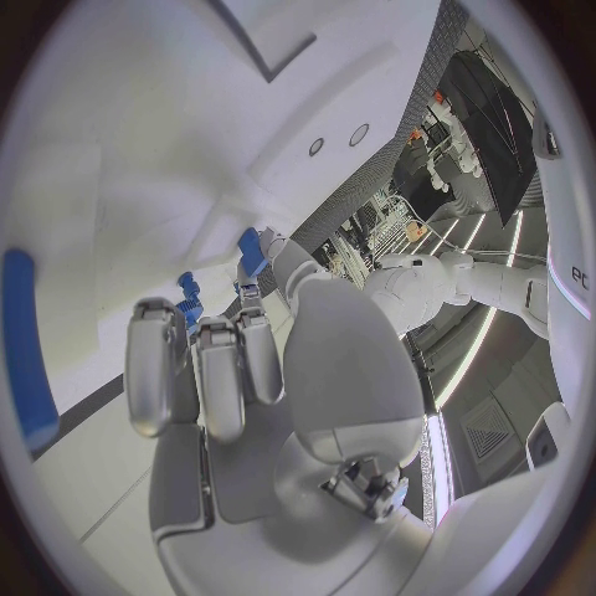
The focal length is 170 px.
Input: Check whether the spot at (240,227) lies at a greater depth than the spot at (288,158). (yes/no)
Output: Yes.
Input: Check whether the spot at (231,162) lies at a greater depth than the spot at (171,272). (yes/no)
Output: No.
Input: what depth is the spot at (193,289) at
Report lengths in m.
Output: 0.129
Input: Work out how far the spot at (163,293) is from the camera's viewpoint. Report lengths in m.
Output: 0.117
